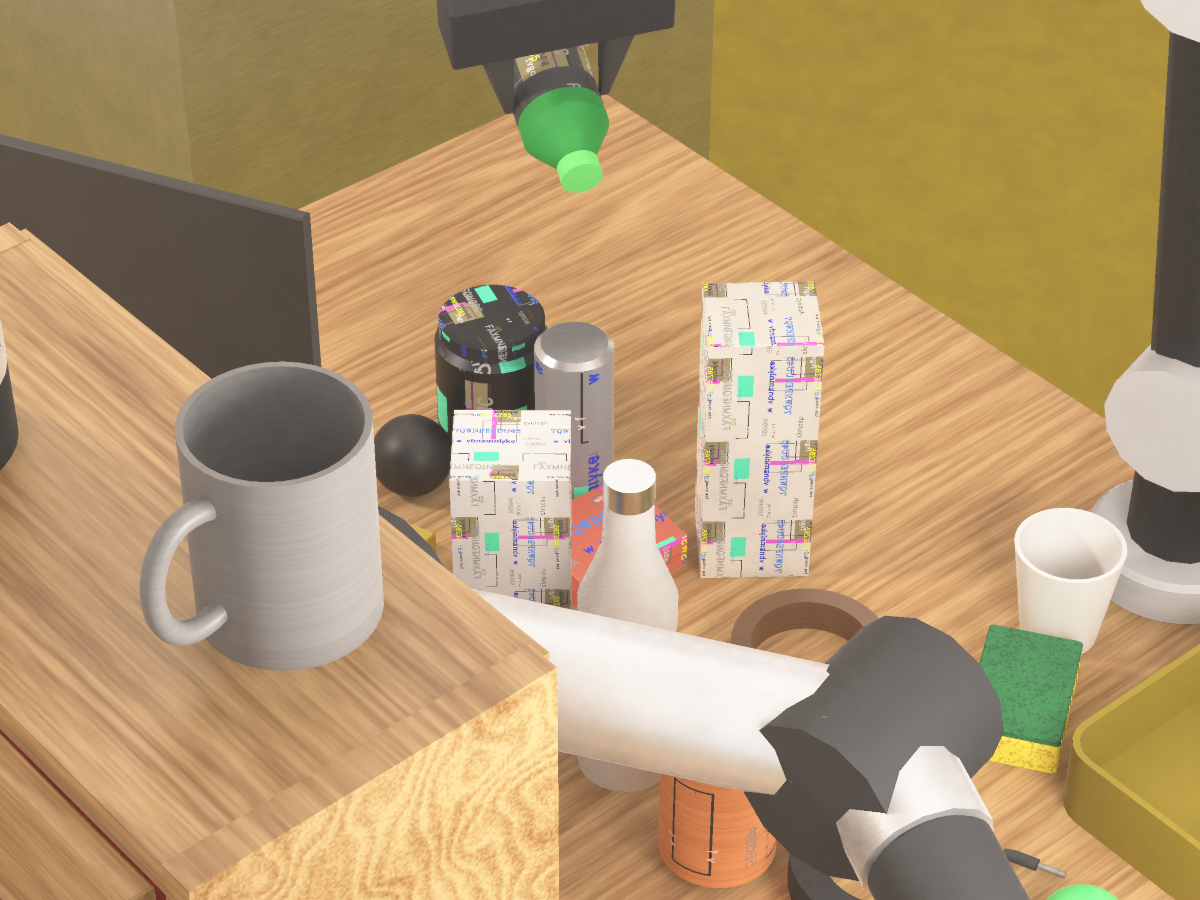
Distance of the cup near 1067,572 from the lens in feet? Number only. 6.2
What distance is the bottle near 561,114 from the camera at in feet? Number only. 6.6
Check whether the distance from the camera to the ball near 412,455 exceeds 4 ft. Yes.
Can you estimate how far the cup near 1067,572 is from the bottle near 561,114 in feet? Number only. 1.6
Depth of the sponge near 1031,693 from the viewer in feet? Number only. 5.9
